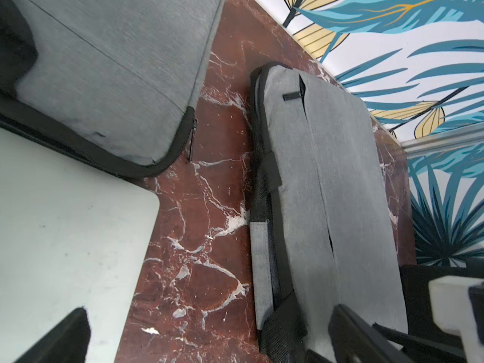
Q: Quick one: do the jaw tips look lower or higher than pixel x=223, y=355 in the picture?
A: Higher.
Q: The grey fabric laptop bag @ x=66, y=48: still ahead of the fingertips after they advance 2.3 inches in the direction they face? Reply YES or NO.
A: YES.
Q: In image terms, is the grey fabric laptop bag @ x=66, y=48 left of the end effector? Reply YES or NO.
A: YES.
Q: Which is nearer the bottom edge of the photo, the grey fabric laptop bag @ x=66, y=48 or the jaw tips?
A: The jaw tips.
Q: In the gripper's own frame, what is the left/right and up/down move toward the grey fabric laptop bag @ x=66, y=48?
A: Left: 3.9 inches, then up: 3.4 inches.
